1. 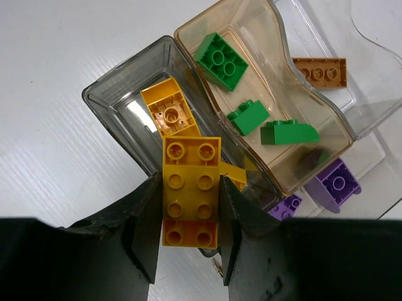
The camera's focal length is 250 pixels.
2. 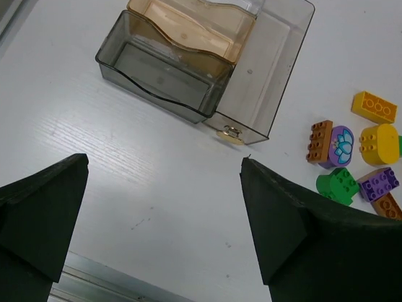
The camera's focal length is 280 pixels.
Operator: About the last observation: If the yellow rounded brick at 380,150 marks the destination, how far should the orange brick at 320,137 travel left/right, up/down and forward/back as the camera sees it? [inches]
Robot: 3.7 right; 0.7 down; 0.3 forward
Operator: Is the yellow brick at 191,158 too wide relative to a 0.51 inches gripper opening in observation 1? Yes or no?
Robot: yes
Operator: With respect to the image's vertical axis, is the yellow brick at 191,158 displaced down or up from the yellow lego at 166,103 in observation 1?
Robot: down
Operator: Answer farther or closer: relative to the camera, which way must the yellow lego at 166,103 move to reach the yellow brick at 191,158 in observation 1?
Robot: closer
